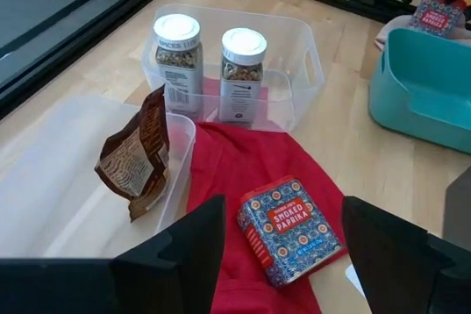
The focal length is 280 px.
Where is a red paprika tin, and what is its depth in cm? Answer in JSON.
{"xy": [292, 231], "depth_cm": 24.2}
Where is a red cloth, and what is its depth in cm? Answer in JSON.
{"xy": [230, 165], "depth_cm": 29.4}
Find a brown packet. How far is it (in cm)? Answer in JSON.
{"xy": [134, 160], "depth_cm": 22.9}
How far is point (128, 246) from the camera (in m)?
0.264
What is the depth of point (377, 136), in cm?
39.1
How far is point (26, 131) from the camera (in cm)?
31.8
